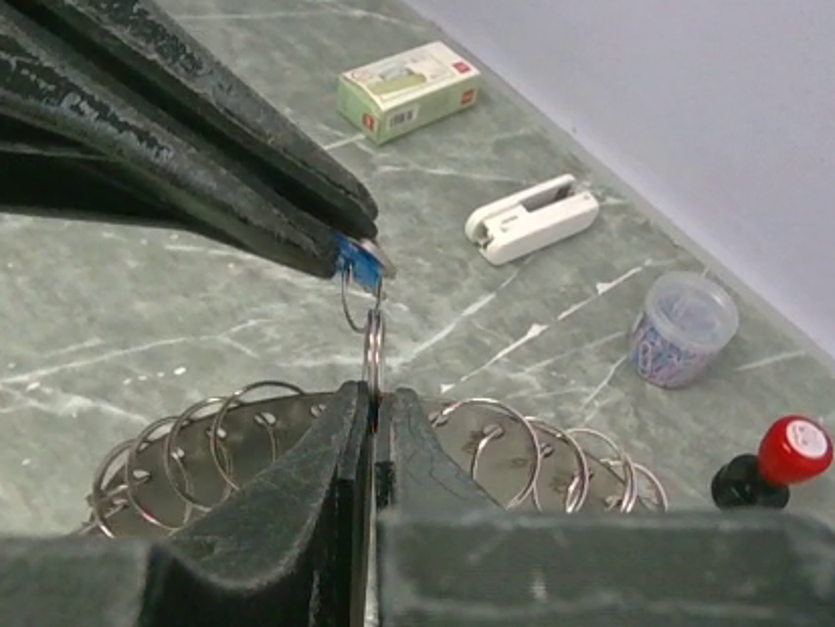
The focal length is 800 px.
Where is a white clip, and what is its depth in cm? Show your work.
Location: (546, 213)
Edges: (521, 193), (542, 246)
Span in pixels = sqrt((542 - 521)**2 + (246 - 193)**2) = 57 px
True span ~ 4.2 cm
Distance = focal length * true span / span in pixels = 800 * 4.2 / 57 = 58.9 cm
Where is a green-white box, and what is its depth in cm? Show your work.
Location: (393, 96)
Edges: (344, 116), (471, 65)
Span in pixels = sqrt((471 - 344)**2 + (116 - 65)**2) = 137 px
True span ~ 11.8 cm
Distance = focal length * true span / span in pixels = 800 * 11.8 / 137 = 68.9 cm
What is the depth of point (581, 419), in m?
0.510
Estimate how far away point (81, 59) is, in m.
0.106
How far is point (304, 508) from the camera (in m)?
0.086
